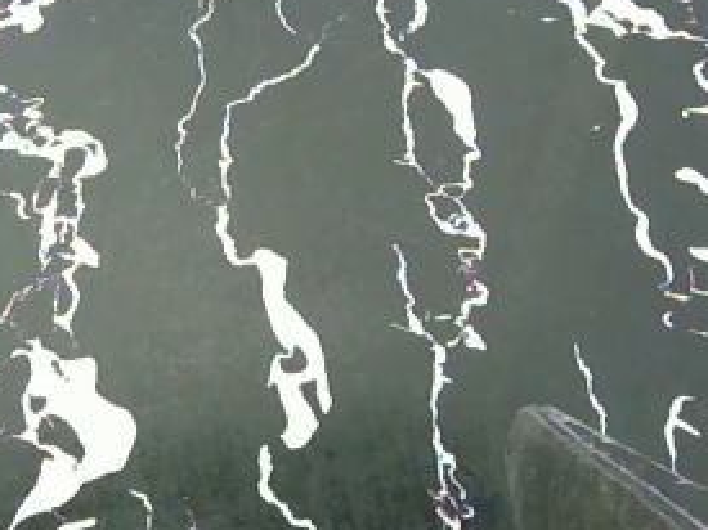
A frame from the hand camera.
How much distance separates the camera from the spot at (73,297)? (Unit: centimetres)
approximately 24.3 centimetres

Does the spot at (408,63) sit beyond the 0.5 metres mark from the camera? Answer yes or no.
no

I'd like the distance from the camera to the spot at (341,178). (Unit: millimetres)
approximately 263 millimetres

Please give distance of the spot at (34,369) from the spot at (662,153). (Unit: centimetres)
approximately 16.7 centimetres

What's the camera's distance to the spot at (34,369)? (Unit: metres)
approximately 0.232 metres

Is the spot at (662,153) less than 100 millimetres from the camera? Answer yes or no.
no

